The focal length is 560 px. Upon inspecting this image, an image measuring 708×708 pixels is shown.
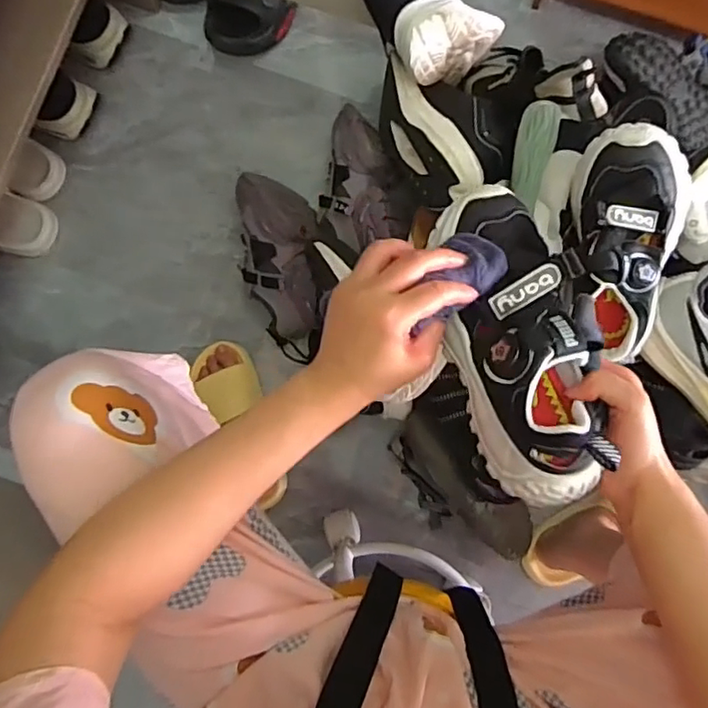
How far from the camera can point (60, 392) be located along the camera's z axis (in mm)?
383

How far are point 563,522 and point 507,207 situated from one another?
496 millimetres

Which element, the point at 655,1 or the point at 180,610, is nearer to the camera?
the point at 180,610

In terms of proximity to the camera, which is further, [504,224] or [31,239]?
[31,239]

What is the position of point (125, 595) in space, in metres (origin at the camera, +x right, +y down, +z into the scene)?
(-0.138, 0.145, 0.339)

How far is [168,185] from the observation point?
34.35 inches

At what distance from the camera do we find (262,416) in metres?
0.387

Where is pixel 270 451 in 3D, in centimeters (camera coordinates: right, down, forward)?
(-5.6, 6.5, 37.8)

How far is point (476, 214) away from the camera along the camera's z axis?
42.1 cm

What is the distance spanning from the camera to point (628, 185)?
51.5cm

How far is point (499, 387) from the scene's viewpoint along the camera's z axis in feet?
1.305

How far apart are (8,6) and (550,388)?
82.7 cm

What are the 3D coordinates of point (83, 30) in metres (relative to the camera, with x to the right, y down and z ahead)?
(-0.395, -0.473, 0.822)

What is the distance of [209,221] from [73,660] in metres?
0.677

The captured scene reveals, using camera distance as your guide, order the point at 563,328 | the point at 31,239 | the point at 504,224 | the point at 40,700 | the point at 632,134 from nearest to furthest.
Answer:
the point at 40,700, the point at 563,328, the point at 504,224, the point at 632,134, the point at 31,239

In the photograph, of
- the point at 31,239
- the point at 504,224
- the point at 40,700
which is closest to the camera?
the point at 40,700

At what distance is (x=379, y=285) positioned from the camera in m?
0.370

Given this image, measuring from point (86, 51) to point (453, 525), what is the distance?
0.908 metres

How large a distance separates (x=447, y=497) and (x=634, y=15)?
78.4cm

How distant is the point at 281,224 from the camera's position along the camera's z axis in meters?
0.749

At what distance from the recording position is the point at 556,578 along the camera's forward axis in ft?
2.558

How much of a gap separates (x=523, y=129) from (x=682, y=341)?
11.06 inches

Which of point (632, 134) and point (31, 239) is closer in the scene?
point (632, 134)
